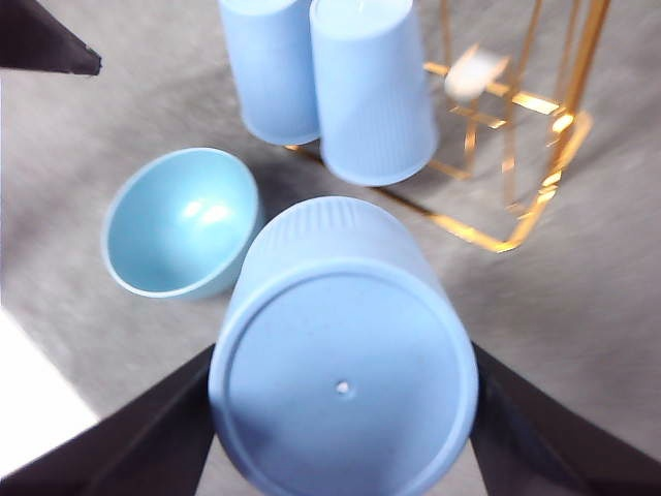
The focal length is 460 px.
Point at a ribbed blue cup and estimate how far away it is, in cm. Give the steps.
Location: (341, 352)
Endpoints: (216, 346), (470, 346)
Size in the image = 470 - 216 = 254 px
Physical size ≈ 5.1 cm
Depth = focal length * physical size / size in the image = 460 * 5.1 / 254 = 9.2 cm
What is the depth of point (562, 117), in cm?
27.2
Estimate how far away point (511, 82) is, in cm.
37.9
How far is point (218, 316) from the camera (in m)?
0.354
